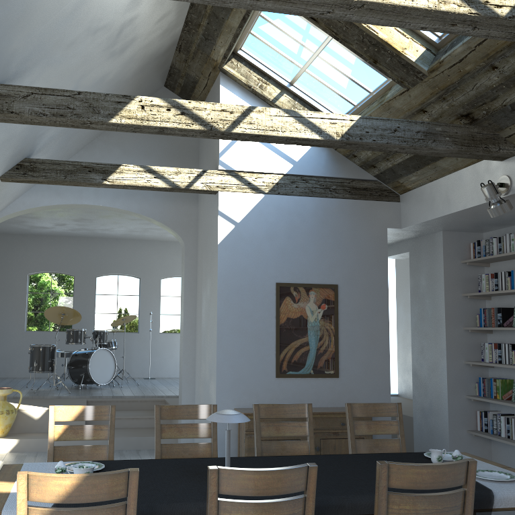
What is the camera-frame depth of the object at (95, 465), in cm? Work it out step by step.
Edges: (66, 467), (104, 467)
Real span parallel to the image plane ≈ 22.3 cm
Span in the image = 104 - 66 = 38 px
Focal length ≈ 600 px
Depth = focal length * real span / span in the image = 600 * 22.3 / 38 = 352.1 cm
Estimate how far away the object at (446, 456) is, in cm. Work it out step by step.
Edges: (424, 455), (463, 458)
Real span parallel to the image plane ≈ 25.8 cm
Span in the image = sqrt((463 - 424)^2 + (458 - 455)^2) = 39 px
Depth = focal length * real span / span in the image = 600 * 25.8 / 39 = 396.9 cm
